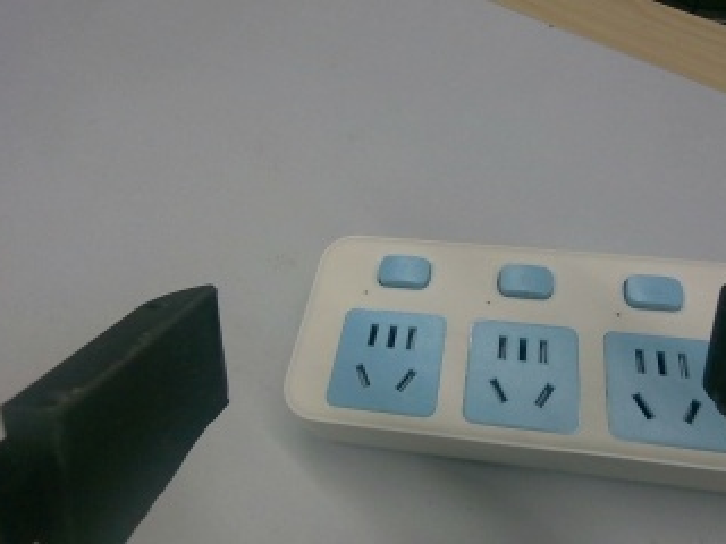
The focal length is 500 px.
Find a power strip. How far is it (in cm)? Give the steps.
Position in the image: (513, 357)
Opposite edges: (538, 466), (564, 252)
Span in the image = sqrt((564 - 538)**2 + (466 - 252)**2) = 216 px
Real span ~ 7.3 cm
Distance = focal length * real span / span in the image = 500 * 7.3 / 216 = 16.9 cm
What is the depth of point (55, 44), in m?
0.335
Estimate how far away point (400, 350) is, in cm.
16.0
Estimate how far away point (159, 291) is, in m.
0.215
